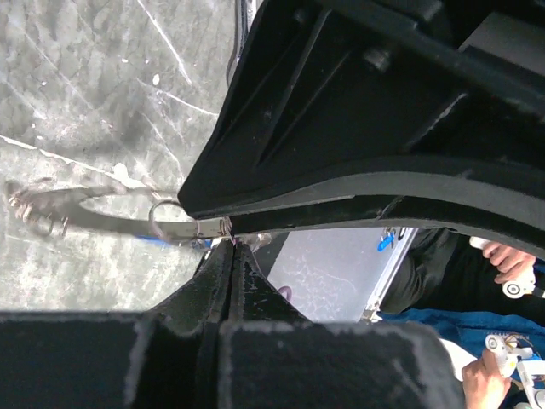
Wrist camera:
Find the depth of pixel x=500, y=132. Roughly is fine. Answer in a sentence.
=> It's roughly 7 centimeters from the lens.
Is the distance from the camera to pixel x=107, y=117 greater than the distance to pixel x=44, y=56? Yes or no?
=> yes
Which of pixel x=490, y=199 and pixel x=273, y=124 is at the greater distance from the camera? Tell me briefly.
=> Looks like pixel x=273, y=124.
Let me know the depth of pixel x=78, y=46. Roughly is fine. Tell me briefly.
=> 24 centimeters from the camera.
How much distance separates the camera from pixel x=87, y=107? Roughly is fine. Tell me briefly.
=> Somewhere near 26 centimeters.
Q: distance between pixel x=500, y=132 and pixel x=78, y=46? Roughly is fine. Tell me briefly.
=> ~26 centimeters
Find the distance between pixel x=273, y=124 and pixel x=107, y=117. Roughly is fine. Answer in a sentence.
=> The distance is about 21 centimeters.
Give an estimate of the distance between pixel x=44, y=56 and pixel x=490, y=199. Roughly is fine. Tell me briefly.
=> Approximately 26 centimeters.
